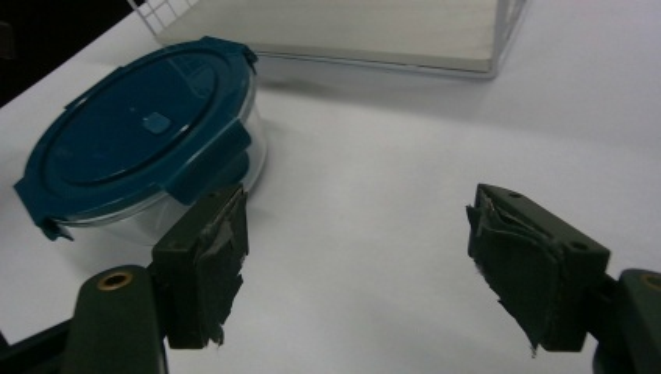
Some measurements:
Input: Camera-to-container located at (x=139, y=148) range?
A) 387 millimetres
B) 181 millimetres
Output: B
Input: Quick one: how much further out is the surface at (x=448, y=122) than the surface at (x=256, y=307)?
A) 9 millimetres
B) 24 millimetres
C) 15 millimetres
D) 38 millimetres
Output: D
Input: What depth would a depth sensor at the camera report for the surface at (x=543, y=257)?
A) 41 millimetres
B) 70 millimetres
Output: B
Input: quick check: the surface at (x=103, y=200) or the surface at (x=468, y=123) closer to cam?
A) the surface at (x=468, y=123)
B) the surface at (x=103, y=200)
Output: B
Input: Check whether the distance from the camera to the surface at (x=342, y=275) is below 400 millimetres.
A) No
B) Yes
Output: B
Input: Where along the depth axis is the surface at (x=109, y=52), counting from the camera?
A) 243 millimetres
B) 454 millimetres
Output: B
